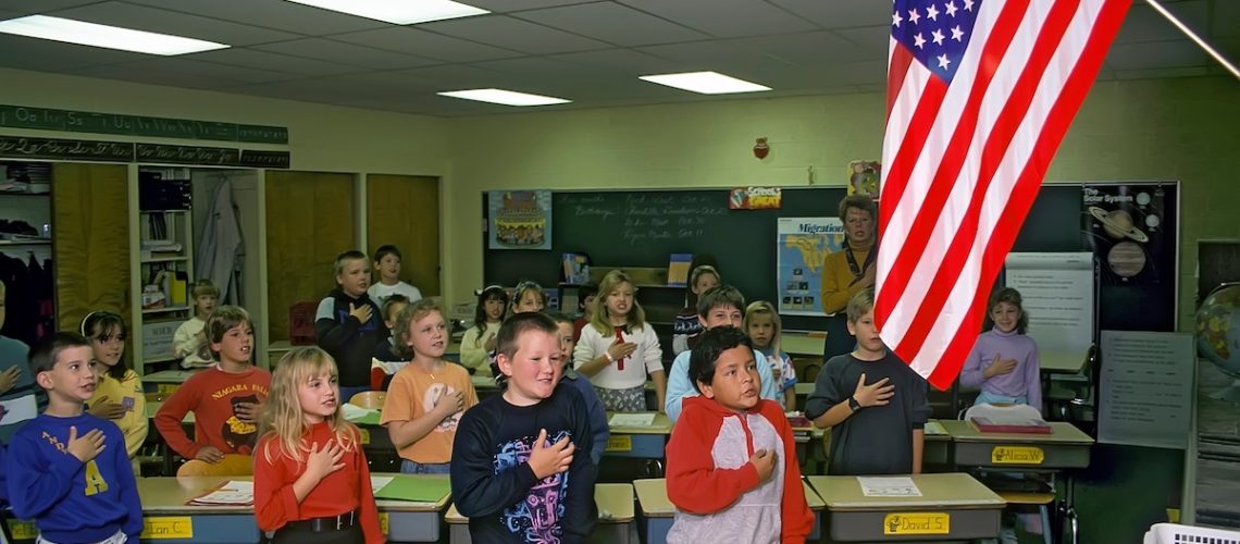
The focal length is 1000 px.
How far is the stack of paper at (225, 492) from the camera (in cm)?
320.9
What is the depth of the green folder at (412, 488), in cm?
323.4
